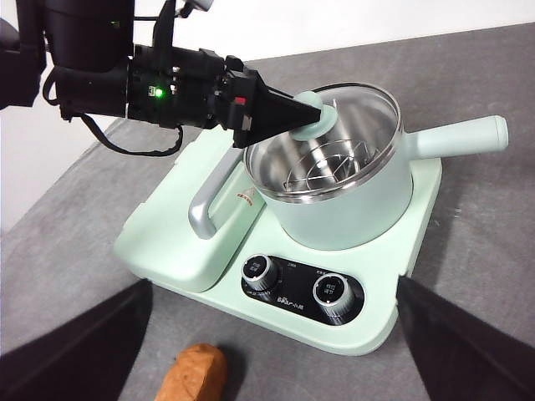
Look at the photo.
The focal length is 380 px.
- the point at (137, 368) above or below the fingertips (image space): Below
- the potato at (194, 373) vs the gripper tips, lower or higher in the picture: Lower
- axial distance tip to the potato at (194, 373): 17 centimeters
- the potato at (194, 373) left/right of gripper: Left
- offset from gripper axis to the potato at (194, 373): Left by 8 centimeters and down by 22 centimeters
